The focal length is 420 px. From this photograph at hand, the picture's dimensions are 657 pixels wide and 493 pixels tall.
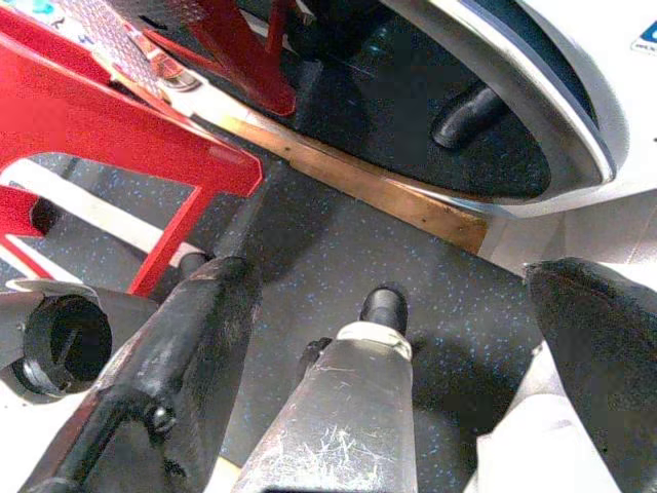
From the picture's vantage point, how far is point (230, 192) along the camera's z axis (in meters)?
0.626

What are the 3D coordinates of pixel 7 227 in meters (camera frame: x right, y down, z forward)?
(-0.545, -0.024, 0.703)

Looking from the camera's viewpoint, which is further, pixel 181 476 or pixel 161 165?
pixel 161 165

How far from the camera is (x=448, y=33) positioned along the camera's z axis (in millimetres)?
171

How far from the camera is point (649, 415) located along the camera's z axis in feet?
0.210

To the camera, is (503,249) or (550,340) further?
(503,249)

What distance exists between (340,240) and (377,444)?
1.614ft

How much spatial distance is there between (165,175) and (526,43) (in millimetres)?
418

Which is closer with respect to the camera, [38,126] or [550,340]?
[550,340]

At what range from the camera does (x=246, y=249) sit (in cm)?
67.3

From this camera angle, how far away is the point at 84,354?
0.368 meters

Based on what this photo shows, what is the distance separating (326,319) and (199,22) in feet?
1.454

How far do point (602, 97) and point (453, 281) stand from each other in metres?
0.447

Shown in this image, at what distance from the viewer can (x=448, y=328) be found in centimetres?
62.0

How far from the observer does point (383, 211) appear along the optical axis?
67.3 cm

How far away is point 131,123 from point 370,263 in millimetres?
378

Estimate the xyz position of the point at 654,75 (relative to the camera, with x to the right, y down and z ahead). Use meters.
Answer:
(0.134, -0.068, 0.170)

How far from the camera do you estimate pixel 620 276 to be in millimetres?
79

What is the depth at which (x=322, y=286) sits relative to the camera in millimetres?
652

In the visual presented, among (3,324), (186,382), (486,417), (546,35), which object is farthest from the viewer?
(486,417)

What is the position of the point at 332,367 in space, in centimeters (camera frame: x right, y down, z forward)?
(0.2, 7.0, 23.2)

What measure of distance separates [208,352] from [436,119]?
54.3 centimetres

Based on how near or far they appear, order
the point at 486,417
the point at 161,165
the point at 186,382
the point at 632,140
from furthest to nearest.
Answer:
the point at 486,417, the point at 161,165, the point at 632,140, the point at 186,382
